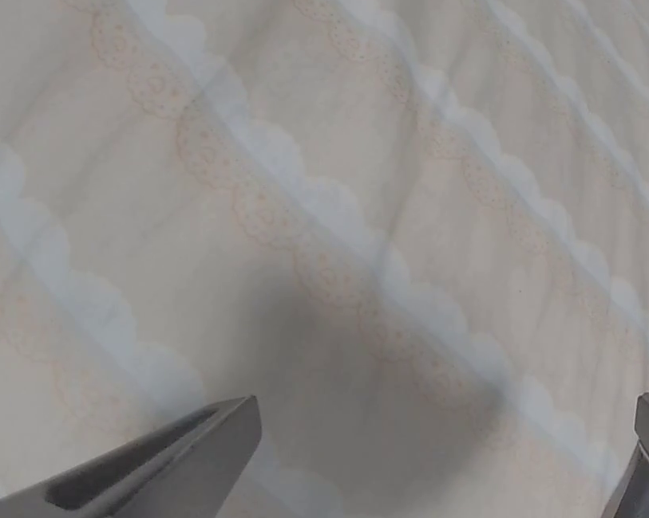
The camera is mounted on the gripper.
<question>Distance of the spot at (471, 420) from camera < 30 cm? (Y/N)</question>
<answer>Y</answer>
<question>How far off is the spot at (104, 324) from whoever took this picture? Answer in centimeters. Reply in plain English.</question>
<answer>The depth of the spot at (104, 324) is 12.3 cm.</answer>
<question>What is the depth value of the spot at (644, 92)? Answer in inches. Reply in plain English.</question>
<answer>The range from the camera to the spot at (644, 92) is 8.3 in.</answer>
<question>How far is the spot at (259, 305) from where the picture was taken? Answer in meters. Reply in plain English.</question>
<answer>The spot at (259, 305) sits 0.135 m from the camera.</answer>
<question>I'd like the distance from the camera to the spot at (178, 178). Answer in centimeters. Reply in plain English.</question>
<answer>The spot at (178, 178) sits 13.5 cm from the camera.</answer>
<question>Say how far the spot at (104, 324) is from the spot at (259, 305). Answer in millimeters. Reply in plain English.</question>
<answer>The direct distance between the spot at (104, 324) and the spot at (259, 305) works out to 47 mm.</answer>
